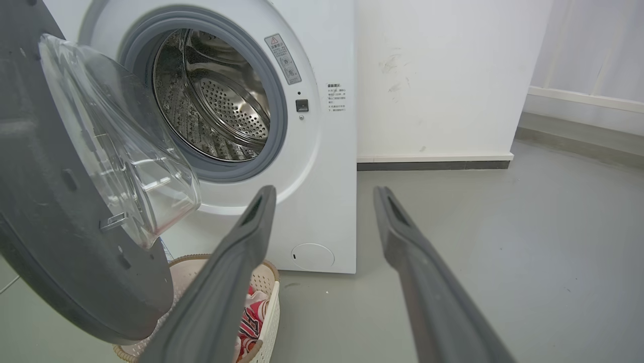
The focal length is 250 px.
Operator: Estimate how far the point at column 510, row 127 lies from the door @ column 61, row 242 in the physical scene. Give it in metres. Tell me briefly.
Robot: Best guess: 1.303m.
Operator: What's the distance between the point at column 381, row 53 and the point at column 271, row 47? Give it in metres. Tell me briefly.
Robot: Looks like 0.651m.
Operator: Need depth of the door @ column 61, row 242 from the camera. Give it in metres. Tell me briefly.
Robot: Approximately 0.159m.
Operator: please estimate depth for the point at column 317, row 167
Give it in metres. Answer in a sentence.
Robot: That's 0.497m.
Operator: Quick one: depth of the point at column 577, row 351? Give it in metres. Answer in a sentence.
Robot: I'd say 0.480m.
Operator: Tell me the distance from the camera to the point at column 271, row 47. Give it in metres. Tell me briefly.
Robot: About 0.407m from the camera.
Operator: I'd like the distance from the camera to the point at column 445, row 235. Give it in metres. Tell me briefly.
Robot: Approximately 0.800m.
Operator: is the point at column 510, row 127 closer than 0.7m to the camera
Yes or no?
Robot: no
